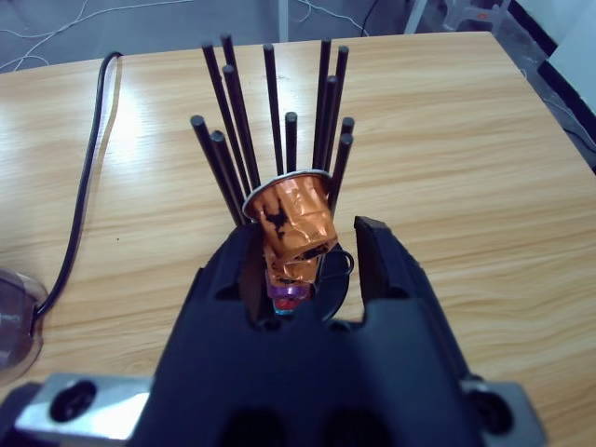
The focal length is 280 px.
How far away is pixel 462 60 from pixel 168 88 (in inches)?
17.03

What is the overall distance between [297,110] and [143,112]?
0.192 m

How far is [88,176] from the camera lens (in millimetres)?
295

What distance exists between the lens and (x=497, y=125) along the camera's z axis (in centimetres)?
36.6

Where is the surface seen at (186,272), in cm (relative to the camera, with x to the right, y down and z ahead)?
(-11.3, 3.4, 26.3)

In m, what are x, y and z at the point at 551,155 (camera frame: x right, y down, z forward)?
(0.316, -0.105, 0.350)

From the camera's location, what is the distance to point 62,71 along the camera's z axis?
14.55 inches

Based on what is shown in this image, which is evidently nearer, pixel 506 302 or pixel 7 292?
pixel 7 292

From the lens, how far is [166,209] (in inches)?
11.39

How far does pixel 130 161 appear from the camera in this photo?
1.023 feet

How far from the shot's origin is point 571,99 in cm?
146.8

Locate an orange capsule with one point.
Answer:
[290,211]

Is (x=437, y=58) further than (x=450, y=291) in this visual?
Yes

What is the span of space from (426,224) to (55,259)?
0.373 metres

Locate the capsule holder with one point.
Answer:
(278, 140)

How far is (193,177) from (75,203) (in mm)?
121

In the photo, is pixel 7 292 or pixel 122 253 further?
pixel 122 253

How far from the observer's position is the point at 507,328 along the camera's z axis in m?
0.255

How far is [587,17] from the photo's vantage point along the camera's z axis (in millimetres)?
1296

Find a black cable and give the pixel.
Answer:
(86,177)

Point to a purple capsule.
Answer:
(288, 291)
